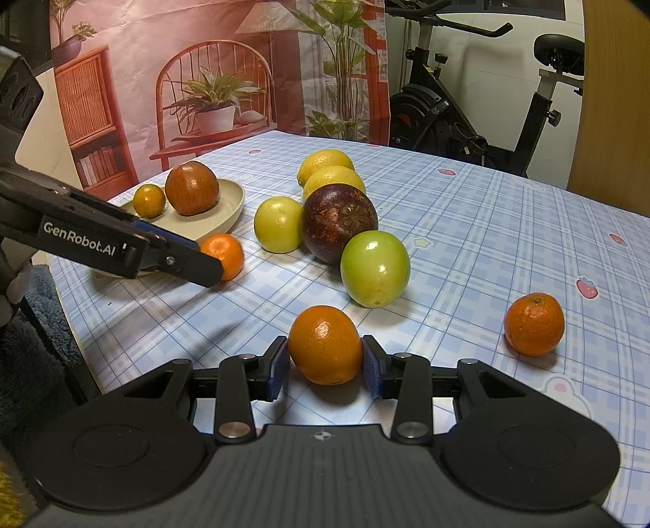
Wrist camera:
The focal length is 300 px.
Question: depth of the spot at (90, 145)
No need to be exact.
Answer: About 79 centimeters.

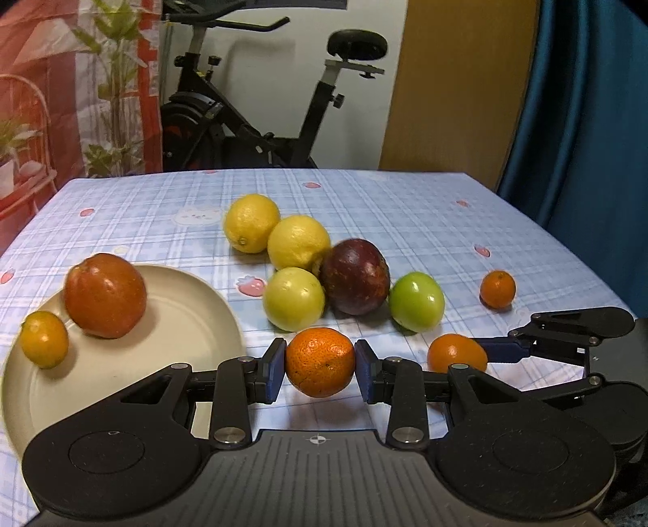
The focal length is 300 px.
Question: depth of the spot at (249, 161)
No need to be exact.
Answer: About 116 centimeters.

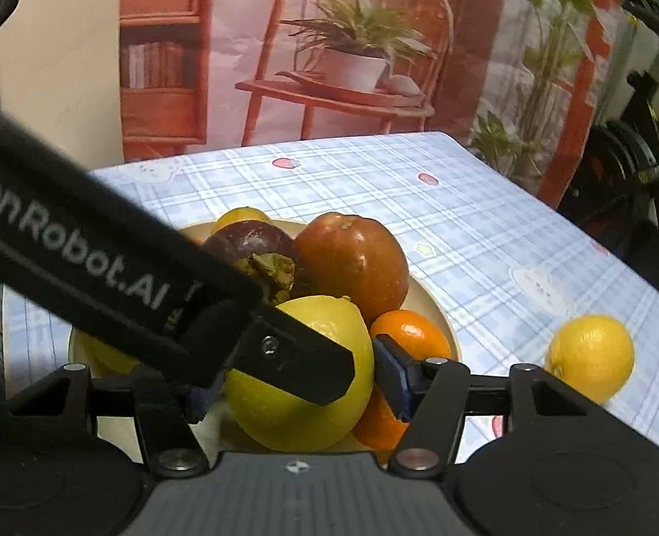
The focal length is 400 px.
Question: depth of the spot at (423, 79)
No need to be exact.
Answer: About 91 centimeters.

